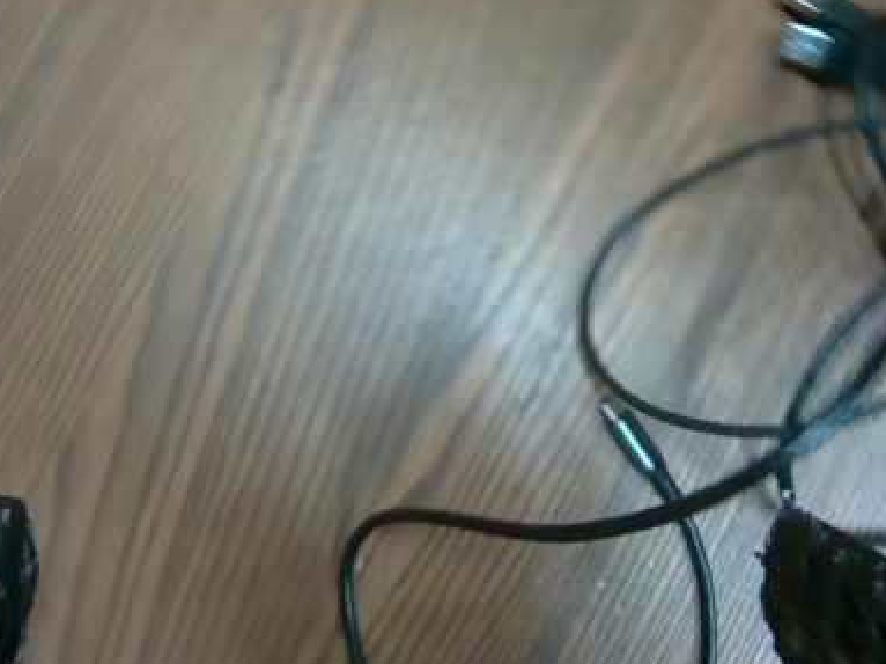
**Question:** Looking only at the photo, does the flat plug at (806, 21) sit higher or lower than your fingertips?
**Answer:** Higher.

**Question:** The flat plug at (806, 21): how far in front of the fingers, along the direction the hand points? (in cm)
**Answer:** About 23 cm.

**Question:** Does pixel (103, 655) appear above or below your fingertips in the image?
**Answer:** Below.

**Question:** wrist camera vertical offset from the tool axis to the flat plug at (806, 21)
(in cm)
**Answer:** Up by 3 cm.

